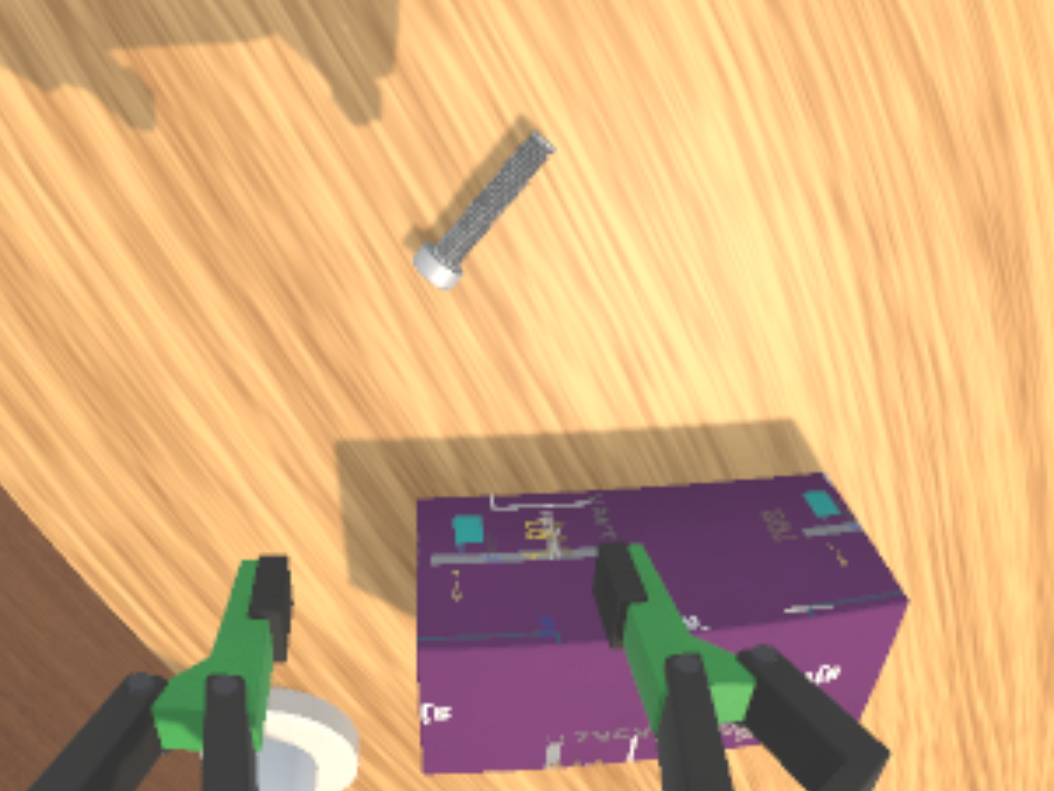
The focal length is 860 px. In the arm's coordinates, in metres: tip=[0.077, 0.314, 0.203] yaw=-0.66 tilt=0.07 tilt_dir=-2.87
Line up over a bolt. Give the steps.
Bolt: at (481, 215)
Where the gripper would land: (431, 279)
Error right in the picture ≈ 0.017 m
Error up in the picture ≈ 0.030 m
Picture right, in the arm's axes = (cos(yaw), sin(yaw)) = (cos(-0.66), sin(-0.66)) = (0.790, -0.613)
Picture up, in the arm's axes = (-sin(yaw), cos(yaw)) = (0.613, 0.790)
Move = error right · picture right + error up · picture up = 0.017 · (0.790, -0.613) + 0.030 · (0.613, 0.790) = (0.032, 0.013) m
Goal = tip + move = (0.077, 0.314) + (0.032, 0.013) = (0.109, 0.327) m
Length of the move = √(0.032² + 0.013²) = 0.035 m
Lined up already (within 0.02 m)? 0.035 ≥ 0.02, so no
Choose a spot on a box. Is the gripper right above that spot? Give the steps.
Box: at (544, 638)
Where the gripper would land: (431, 279)
Error right in the picture ≈ 0.039 m
Error up in the picture ≈ -0.103 m
Picture right, in the arm's axes = (cos(yaw), sin(yaw)) = (cos(-0.66), sin(-0.66)) = (0.790, -0.613)
Picture up, in the arm's axes = (-sin(yaw), cos(yaw)) = (0.613, 0.790)
Move = error right · picture right + error up · picture up = 0.039 · (0.790, -0.613) + (-0.103) · (0.613, 0.790) = (-0.032, -0.105) m
Goal = tip + move = (0.077, 0.314) + (-0.032, -0.105) = (0.045, 0.209) m
Length of the move = √((-0.032)² + (-0.105)²) = 0.110 m
Lined up (within 0.02 m)? 0.110 ≥ 0.02, so no
